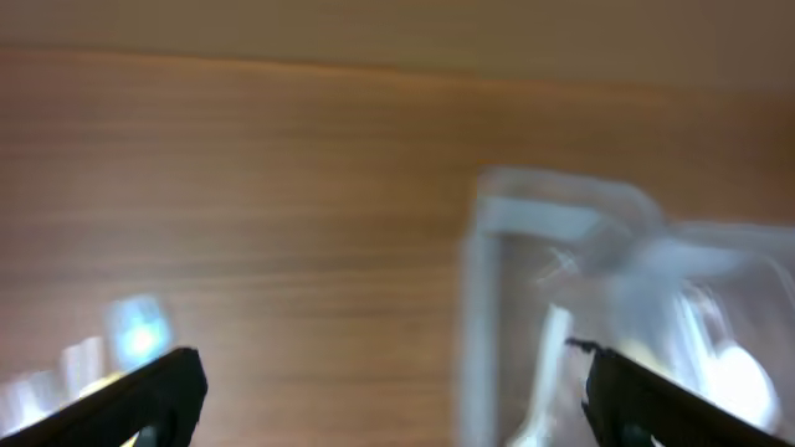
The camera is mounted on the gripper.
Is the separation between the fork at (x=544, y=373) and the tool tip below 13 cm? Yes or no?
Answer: No.
